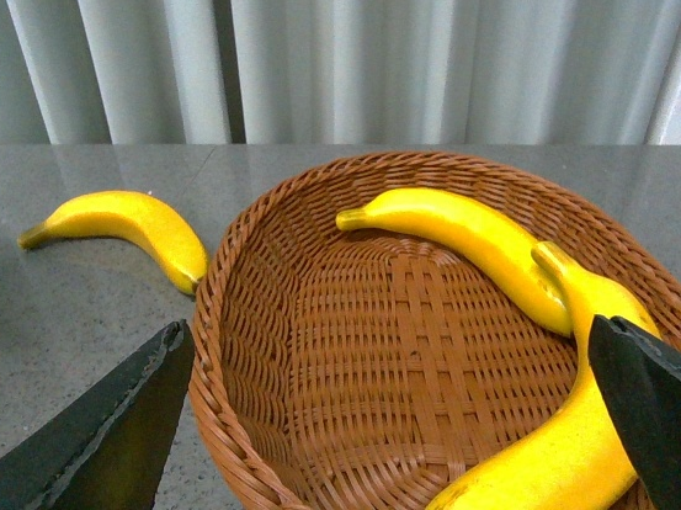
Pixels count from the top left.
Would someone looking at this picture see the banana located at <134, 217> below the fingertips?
no
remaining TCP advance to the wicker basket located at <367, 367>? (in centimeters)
13 centimeters
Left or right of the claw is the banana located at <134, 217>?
left
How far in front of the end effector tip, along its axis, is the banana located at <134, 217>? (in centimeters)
27 centimeters
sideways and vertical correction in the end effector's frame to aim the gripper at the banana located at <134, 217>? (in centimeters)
17 centimeters to the left, then 13 centimeters down
